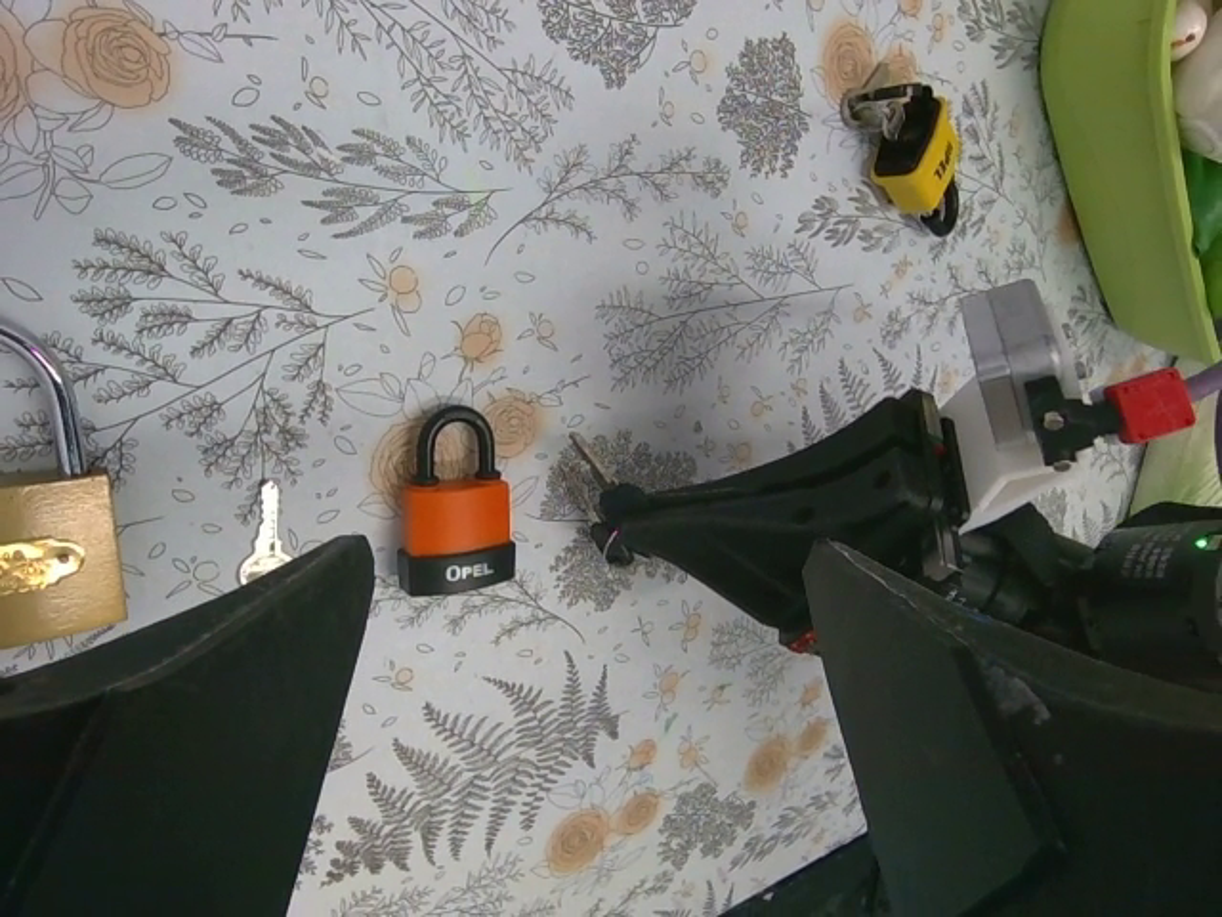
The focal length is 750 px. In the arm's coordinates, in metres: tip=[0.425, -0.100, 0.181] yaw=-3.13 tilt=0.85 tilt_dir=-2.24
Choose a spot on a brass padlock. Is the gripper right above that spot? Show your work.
Brass padlock: at (62, 574)
Where the gripper would land: (342, 422)
Gap right in the image ≈ -0.092 m
Gap up in the image ≈ -0.034 m
Image right, in the arm's axes = (cos(yaw), sin(yaw)) = (cos(-3.13), sin(-3.13)) = (-1.000, -0.012)
Image up, in the arm's axes = (-sin(yaw), cos(yaw)) = (0.012, -1.000)
Move = gap right · image right + gap up · image up = -0.092 · (-1.000, -0.012) + (-0.034) · (0.012, -1.000) = (0.092, 0.035) m
Target = tip + move = (0.425, -0.100) + (0.092, 0.035) = (0.517, -0.065) m
Length of the move = √(0.092² + 0.035²) = 0.098 m
Lined up (within 0.02 m)? 0.098 ≥ 0.02, so no
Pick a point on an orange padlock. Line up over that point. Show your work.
Orange padlock: at (461, 549)
Where the gripper would land: (342, 422)
Gap right in the image ≈ 0.034 m
Gap up in the image ≈ -0.050 m
Image right, in the arm's axes = (cos(yaw), sin(yaw)) = (cos(-3.13), sin(-3.13)) = (-1.000, -0.012)
Image up, in the arm's axes = (-sin(yaw), cos(yaw)) = (0.012, -1.000)
Move = gap right · image right + gap up · image up = 0.034 · (-1.000, -0.012) + (-0.050) · (0.012, -1.000) = (-0.035, 0.050) m
Target = tip + move = (0.425, -0.100) + (-0.035, 0.050) = (0.390, -0.050) m
Length of the move = √((-0.035)² + 0.050²) = 0.061 m
Lined up before moving (within 0.02 m)? 0.061 ≥ 0.02, so no
